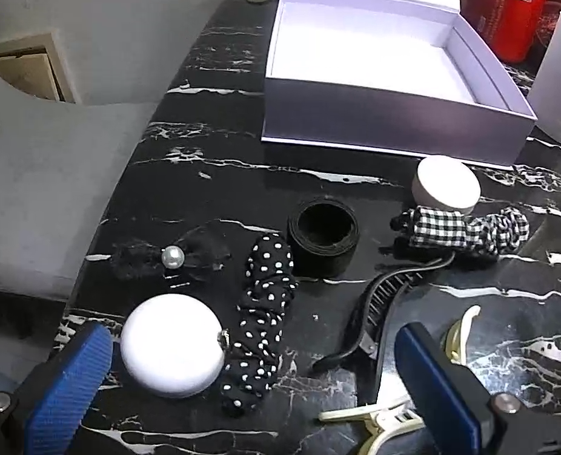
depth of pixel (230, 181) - 10.3 inches
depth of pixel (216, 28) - 16.4 inches
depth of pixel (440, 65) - 14.8 inches
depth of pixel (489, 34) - 15.8 inches
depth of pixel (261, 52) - 14.7 inches
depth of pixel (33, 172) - 24.4 inches
